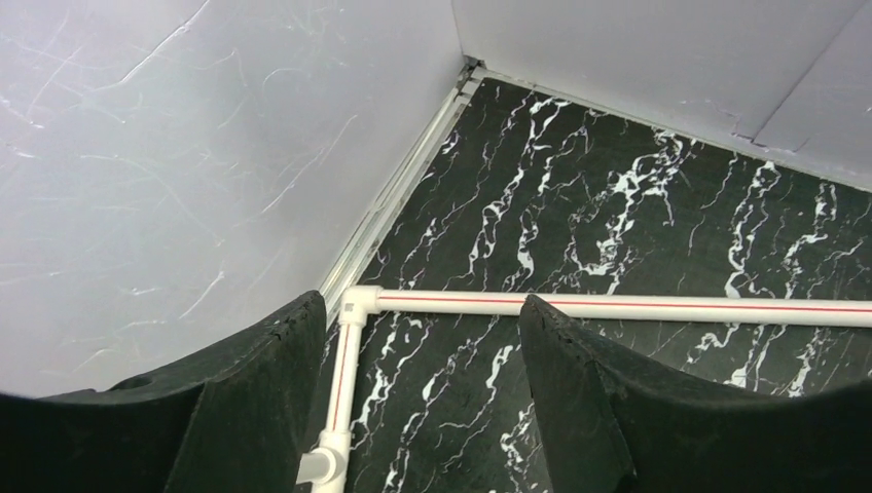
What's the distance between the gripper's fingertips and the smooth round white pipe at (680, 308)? about 0.400 m
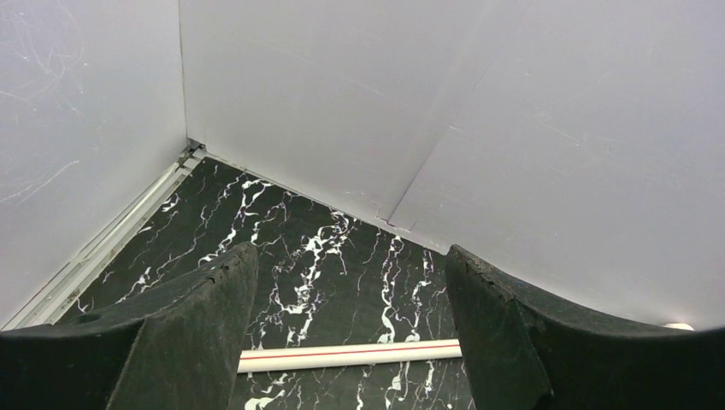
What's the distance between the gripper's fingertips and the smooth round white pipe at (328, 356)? about 0.365 m
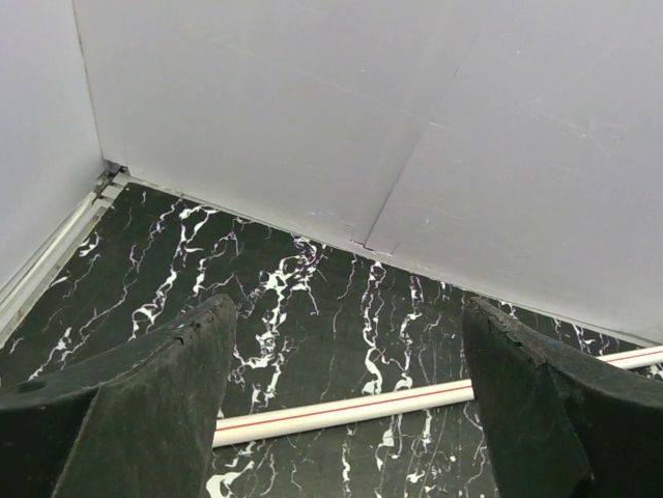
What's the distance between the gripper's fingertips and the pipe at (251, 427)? about 0.351 m
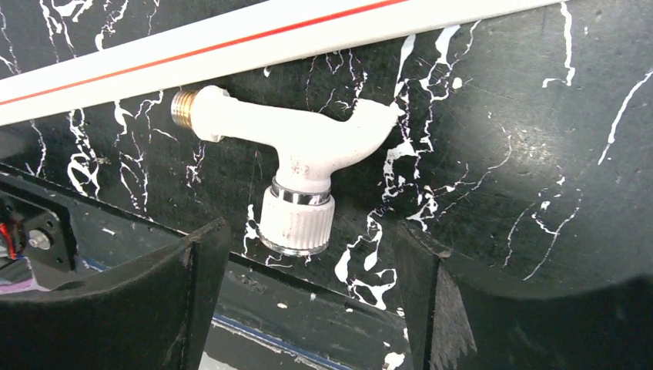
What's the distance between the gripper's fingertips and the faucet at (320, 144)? about 0.038 m
